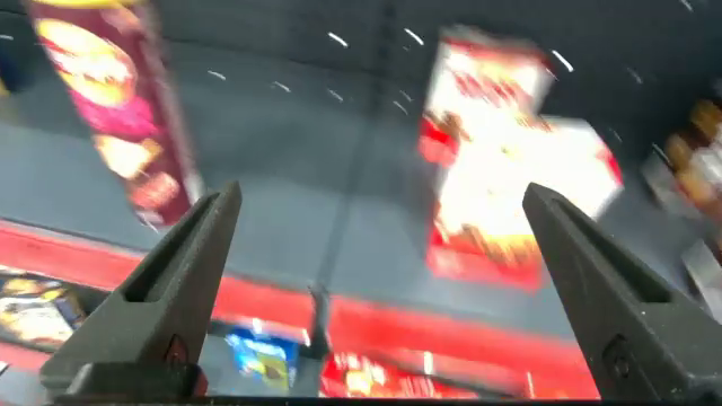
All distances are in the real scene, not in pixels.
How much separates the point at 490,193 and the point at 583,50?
26.2 cm

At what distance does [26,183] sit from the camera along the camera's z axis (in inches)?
14.22

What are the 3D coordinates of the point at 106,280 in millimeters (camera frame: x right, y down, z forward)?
(-221, 68, 320)

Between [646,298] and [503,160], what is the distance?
174 mm

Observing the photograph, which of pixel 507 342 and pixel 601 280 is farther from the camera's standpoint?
pixel 507 342

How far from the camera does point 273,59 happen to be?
1.530 feet

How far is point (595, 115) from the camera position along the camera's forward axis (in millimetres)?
451

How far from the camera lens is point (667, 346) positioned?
0.216 ft

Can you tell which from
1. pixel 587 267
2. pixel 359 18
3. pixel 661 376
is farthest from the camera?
pixel 359 18

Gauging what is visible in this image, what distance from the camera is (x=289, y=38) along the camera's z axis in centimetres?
44.6

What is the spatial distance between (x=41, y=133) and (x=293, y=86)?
0.294 meters

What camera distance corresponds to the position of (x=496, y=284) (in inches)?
12.78

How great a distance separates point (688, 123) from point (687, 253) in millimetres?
178

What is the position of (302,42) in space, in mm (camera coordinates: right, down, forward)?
(-68, -195, 447)

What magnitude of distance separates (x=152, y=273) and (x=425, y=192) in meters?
0.342

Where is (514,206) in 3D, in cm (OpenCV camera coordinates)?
(11.6, 0.3, 27.4)

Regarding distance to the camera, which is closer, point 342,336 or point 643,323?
point 643,323

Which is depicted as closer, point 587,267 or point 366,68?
point 587,267

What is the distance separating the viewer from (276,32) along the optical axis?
443mm

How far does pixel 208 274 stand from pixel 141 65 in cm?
20.3

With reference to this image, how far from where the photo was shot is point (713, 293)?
0.318 m

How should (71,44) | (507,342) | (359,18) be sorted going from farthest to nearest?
(359,18) > (507,342) > (71,44)

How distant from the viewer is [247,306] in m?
0.314
